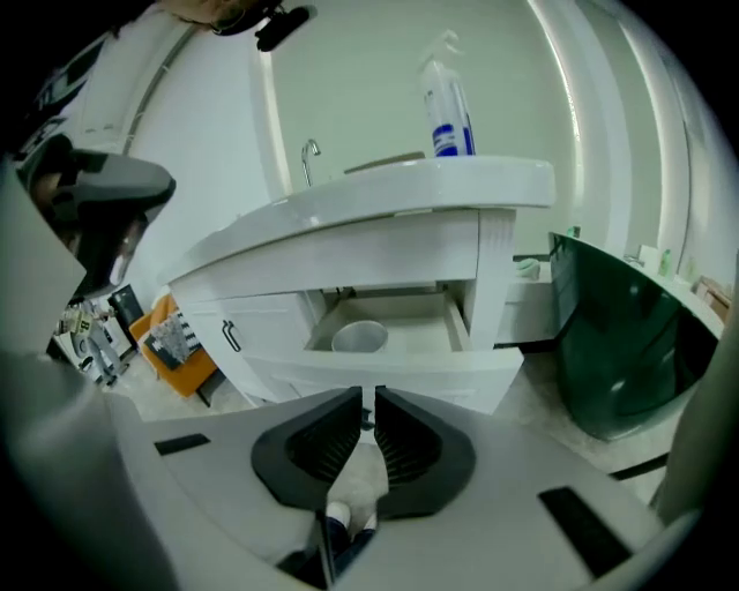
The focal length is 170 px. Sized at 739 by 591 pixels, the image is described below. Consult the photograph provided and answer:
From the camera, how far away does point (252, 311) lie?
36.9 cm

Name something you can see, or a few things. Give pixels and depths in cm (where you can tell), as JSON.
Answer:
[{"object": "handle", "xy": [232, 339], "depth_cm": 43.8}, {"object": "drawer", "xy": [381, 368]}, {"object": "spray bottle", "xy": [449, 110]}, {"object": "cup", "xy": [359, 338]}]

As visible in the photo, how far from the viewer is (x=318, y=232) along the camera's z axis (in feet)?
0.787

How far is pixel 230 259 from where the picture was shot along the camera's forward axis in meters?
0.303

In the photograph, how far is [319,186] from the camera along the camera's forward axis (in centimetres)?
17.0

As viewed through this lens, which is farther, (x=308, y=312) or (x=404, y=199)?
(x=308, y=312)

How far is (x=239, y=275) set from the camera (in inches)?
12.61

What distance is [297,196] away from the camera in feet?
0.591

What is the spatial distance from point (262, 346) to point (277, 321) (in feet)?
0.477

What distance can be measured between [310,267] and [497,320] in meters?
0.317

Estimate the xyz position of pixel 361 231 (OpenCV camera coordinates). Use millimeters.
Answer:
(-9, -98, 227)

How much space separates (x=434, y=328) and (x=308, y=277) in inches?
10.42

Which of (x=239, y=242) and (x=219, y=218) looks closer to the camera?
(x=239, y=242)

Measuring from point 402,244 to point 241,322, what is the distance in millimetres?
446

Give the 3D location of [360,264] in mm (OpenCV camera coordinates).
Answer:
(-12, -57, 253)

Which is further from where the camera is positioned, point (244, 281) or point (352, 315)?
point (352, 315)

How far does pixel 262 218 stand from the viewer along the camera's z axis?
0.668ft

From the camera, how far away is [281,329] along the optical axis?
1.222 ft
